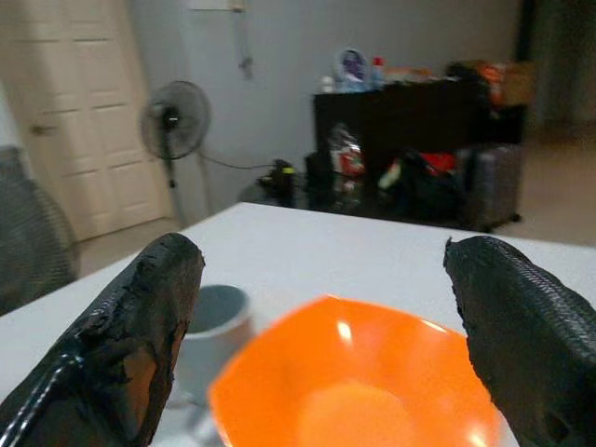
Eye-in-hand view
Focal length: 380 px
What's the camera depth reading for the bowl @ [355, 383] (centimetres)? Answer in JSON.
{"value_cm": 37.6}
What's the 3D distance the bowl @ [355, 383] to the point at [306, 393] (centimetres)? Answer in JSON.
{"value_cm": 5.0}
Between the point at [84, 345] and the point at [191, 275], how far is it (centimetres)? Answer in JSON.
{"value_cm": 3.6}
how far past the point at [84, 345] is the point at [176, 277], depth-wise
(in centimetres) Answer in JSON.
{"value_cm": 2.5}
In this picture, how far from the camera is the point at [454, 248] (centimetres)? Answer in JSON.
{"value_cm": 9.5}
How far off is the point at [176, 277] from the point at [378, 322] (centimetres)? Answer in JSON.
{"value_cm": 35.7}
